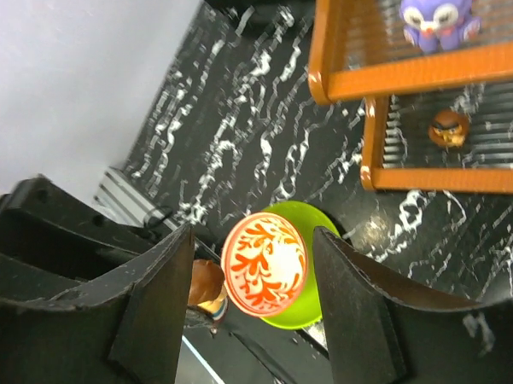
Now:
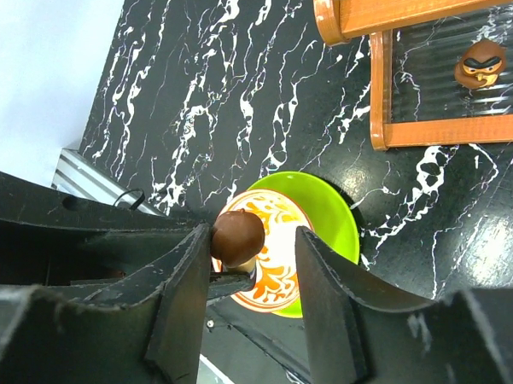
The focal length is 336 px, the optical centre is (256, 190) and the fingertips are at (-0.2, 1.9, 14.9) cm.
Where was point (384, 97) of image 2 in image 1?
[374, 147]
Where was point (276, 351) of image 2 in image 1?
[267, 359]
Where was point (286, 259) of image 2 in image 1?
[283, 277]
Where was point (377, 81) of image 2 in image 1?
[369, 133]
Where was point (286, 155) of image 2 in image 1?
[294, 188]
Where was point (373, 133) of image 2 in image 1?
[363, 175]
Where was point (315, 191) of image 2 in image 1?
[314, 220]
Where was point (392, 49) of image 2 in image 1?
[386, 109]
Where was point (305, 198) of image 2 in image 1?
[304, 225]
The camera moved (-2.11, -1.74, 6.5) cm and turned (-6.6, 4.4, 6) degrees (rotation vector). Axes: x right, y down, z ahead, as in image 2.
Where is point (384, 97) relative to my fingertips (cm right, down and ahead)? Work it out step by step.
In image 1: (374, 147)
Lens distortion: small
Corrected for the turn = (374, 147) rotated by (6.6, -4.4, -6) degrees = (341, 98)
Shift in x = 341 − 384 = -43 px
Pixels from centre = 341 − 256 = 85 px
Depth = (focal length × move right − pixels from centre × move ahead) ÷ shift = (336 × (-2.11) − 85 × 6.5) ÷ (-43) = (-708.96 − 552.5) ÷ (-43) = -1261.46 ÷ (-43) = 29.3 cm
Right of the camera = (x − centre x) × depth ÷ focal length = (384 − 256) × 29.3 ÷ 336 = 11.2 cm
Down from the camera = (y − centre y) × depth ÷ focal length = (97 − 190) × 29.3 ÷ 336 = -8.1 cm
From the fingertips = (right, down, depth) − fingertips = (11.2, -8.1, 29.3) − (-0.2, 1.9, 14.9) = (11.4, -10.0, 14.4) cm
Would closing now pinch that exact spot? no
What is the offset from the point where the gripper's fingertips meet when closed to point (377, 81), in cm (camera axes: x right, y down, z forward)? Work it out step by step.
In image 1: (369, 133)
Lens distortion: small
Corrected for the turn = (369, 133) rotated by (6.6, -4.4, -6) degrees = (335, 84)
Shift in x = 335 − 377 = -42 px
Pixels from centre = 335 − 256 = 79 px
Depth = (focal length × move right − pixels from centre × move ahead) ÷ shift = (336 × (-2.11) − 79 × 6.5) ÷ (-42) = (-708.96 − 513.5) ÷ (-42) = -1222.46 ÷ (-42) = 29.1 cm
Right of the camera = (x − centre x) × depth ÷ focal length = (377 − 256) × 29.1 ÷ 336 = 10.5 cm
Down from the camera = (y − centre y) × depth ÷ focal length = (81 − 190) × 29.1 ÷ 336 = -9.4 cm
From the fingertips = (right, down, depth) − fingertips = (10.5, -9.4, 29.1) − (-0.2, 1.9, 14.9) = (10.7, -11.3, 14.2) cm
Would closing now pinch that exact spot? no
